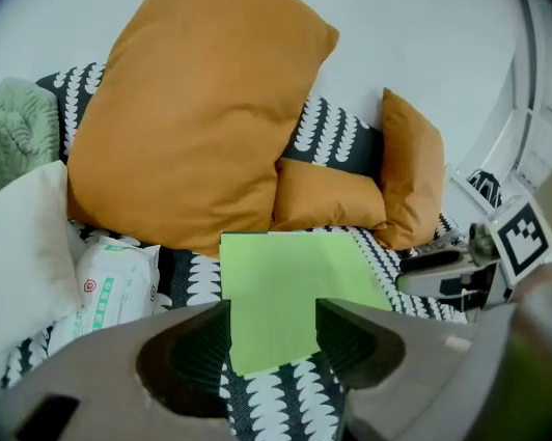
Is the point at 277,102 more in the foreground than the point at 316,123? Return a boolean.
true
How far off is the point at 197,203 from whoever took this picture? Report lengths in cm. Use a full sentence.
From where the picture was taken, the point at 197,203 is about 17.5 centimeters away.
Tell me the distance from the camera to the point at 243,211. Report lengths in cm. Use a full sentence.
The camera is separated from the point at 243,211 by 21.6 centimeters.
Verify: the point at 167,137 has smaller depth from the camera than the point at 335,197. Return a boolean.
true
